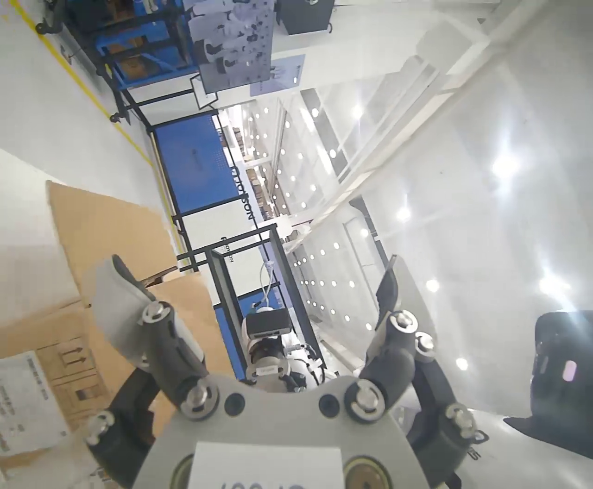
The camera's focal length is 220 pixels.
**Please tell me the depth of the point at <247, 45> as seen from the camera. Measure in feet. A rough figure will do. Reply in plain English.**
Estimated at 7 ft.

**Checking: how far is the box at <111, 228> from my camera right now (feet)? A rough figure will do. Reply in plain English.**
The depth is 1 ft.

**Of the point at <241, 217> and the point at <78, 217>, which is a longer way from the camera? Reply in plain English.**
The point at <241, 217>.

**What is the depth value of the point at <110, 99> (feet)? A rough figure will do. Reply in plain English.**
Roughly 8 ft.

